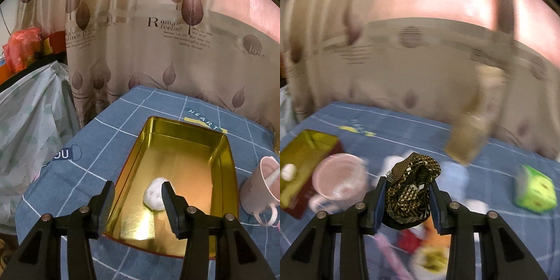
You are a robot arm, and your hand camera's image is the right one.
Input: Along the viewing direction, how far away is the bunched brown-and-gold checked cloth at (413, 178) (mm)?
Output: About 107 millimetres.
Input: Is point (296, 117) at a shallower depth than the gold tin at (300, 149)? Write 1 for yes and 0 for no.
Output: 0
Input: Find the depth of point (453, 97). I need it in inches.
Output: 16.5 inches or so.
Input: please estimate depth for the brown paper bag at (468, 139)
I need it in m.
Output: 0.293 metres.
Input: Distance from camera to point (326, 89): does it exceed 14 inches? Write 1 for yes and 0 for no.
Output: 1
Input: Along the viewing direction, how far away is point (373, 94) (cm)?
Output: Maybe 48.9 centimetres.
